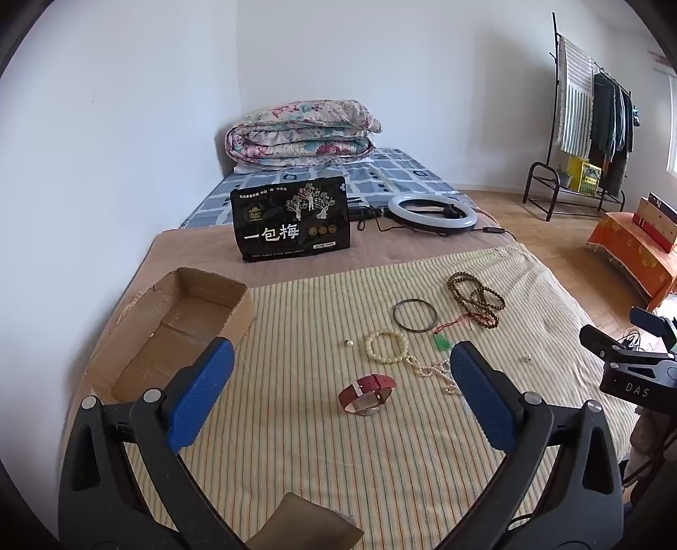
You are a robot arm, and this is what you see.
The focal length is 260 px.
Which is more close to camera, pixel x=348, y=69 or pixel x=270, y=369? It looks like pixel x=270, y=369 is nearer.
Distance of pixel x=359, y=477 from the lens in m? The depth is 0.206 m.
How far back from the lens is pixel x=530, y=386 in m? I'd estimate 0.264 m.
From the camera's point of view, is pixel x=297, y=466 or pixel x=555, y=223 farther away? Pixel x=555, y=223 lies farther out.
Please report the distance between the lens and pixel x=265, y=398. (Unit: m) It's 0.285 m away.
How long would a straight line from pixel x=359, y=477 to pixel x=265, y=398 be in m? Around 0.147 m.
